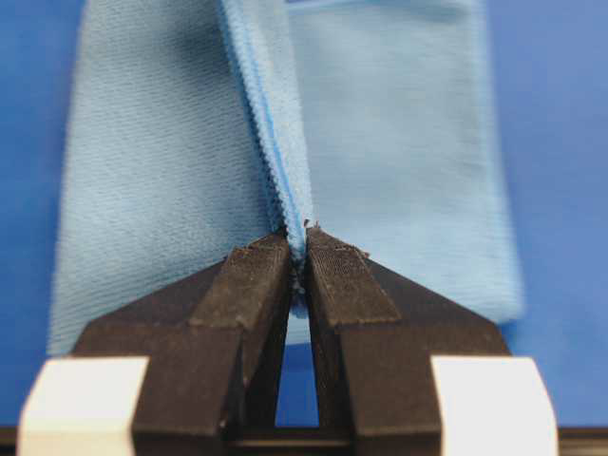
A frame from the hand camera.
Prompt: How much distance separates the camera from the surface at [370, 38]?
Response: About 217 mm.

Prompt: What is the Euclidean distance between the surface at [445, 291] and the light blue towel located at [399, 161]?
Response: About 46 mm.

